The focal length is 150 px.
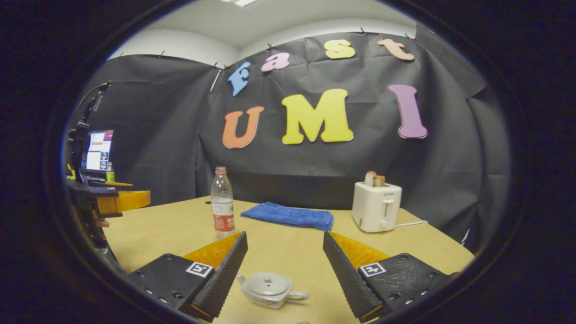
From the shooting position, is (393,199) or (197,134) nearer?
(393,199)

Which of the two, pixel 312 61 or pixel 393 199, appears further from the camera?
pixel 312 61

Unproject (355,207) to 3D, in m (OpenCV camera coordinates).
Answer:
(0.268, 0.200, 0.525)

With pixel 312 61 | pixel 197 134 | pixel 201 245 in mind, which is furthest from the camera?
pixel 197 134

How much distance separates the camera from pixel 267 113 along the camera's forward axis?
2.813ft

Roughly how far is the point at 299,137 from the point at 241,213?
495mm

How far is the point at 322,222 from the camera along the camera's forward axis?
470 millimetres

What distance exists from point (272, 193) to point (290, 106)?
1.800 ft

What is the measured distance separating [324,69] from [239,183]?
94.8 cm

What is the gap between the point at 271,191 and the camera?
777 mm

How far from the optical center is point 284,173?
2.481ft

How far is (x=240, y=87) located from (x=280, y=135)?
0.660 metres

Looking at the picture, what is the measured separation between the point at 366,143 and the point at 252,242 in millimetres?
606

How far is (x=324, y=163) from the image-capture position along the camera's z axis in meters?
0.673

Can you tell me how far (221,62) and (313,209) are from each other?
6.039 feet

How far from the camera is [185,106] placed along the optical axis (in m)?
0.978

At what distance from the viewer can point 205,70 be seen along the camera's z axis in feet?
3.571

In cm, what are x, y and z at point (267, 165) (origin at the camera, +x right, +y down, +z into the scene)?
(-10.9, 2.1, 80.0)

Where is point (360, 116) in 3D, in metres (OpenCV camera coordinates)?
(0.335, -0.239, 0.602)

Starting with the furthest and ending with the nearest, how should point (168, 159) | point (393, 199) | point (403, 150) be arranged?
point (168, 159) → point (403, 150) → point (393, 199)

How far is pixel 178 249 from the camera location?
0.768ft

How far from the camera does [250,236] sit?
1.265ft

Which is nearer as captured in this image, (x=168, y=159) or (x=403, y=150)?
(x=403, y=150)
